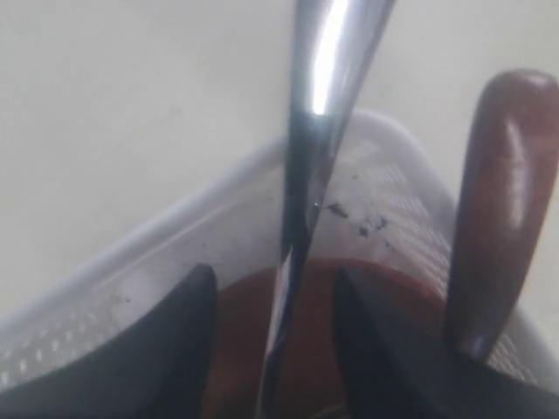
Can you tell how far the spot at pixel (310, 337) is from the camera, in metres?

0.156 metres

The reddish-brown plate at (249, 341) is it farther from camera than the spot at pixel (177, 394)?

Yes

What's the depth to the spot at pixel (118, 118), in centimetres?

19.6 centimetres

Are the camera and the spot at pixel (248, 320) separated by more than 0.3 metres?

No

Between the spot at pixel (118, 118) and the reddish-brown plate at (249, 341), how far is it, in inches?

4.5 inches

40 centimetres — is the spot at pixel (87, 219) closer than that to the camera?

Yes

